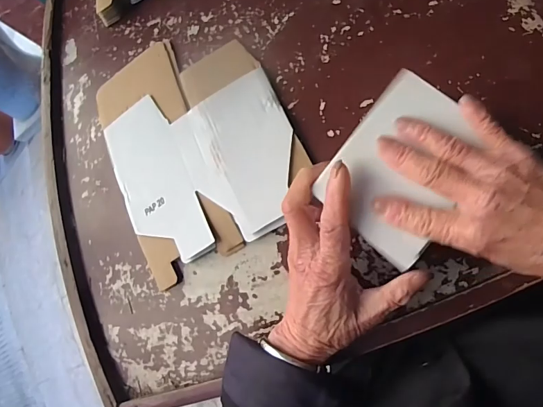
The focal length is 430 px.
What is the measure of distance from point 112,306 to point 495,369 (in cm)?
39.0

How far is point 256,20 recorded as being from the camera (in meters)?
0.438

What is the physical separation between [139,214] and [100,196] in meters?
0.072

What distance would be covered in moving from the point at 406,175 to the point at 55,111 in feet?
1.550

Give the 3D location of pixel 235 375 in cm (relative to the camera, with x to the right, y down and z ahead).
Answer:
(-3.8, 14.3, 34.2)

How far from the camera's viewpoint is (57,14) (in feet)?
1.814

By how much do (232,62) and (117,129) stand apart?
0.157 m

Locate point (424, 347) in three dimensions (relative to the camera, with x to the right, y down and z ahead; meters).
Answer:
(0.130, 0.132, 0.352)

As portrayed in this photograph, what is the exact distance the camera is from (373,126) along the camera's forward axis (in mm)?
292

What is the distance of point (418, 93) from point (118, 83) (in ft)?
1.200

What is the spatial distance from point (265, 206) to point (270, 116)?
8.6cm

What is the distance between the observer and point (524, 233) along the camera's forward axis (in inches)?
8.55

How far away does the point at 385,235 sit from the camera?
284 mm

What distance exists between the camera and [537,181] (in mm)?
223

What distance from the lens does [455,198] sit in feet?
0.824

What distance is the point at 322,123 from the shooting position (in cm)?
39.6

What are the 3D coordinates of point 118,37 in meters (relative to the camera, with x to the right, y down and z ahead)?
(-0.213, -0.203, 0.505)

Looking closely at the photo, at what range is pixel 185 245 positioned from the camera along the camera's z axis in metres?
0.420
